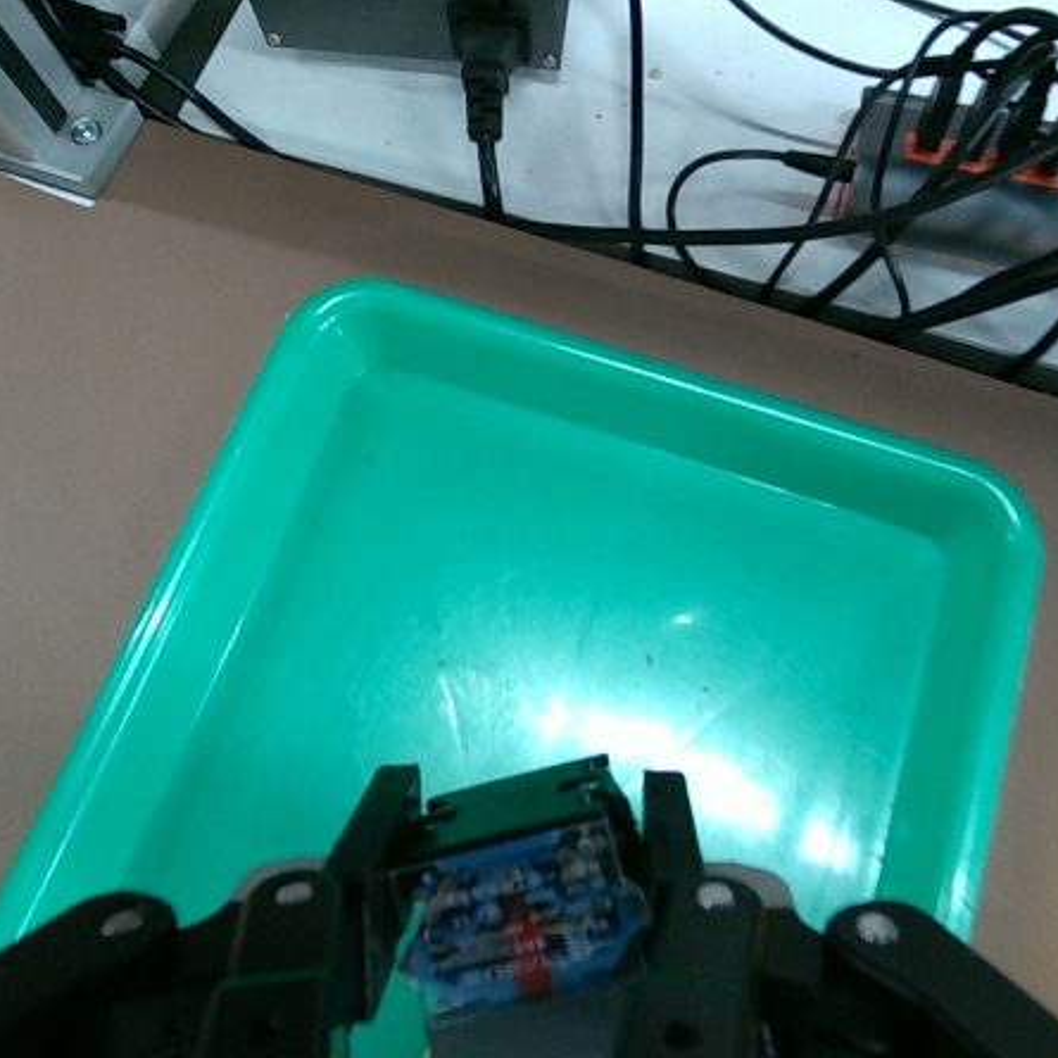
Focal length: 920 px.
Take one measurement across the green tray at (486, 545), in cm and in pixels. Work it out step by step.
True size ≈ 26.5 cm
Edges: (139, 621), (1035, 597)
Size in the image = sqrt((1035 - 139)^2 + (621 - 597)^2) = 896 px
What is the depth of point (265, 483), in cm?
29.4
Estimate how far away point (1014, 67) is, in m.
0.294
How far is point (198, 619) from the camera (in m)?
0.280
